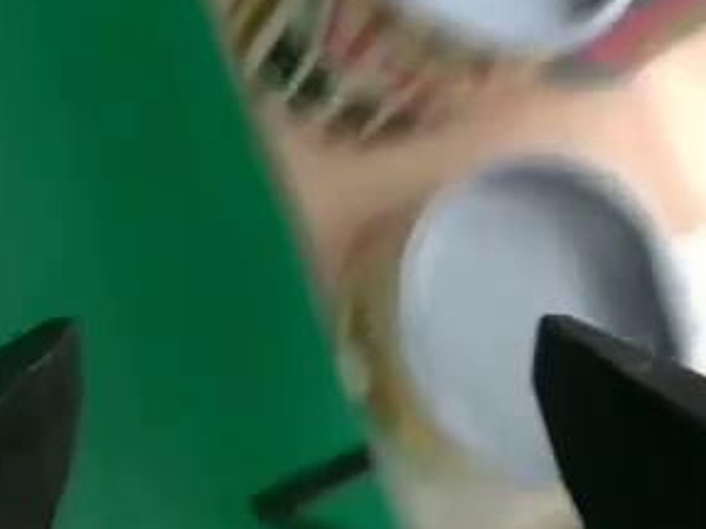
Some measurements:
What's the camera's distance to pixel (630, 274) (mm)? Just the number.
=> 166
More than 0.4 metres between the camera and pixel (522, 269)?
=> no
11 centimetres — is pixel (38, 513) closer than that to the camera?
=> yes
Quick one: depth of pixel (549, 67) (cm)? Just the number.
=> 20.7
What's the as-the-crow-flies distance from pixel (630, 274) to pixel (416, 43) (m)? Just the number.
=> 0.066
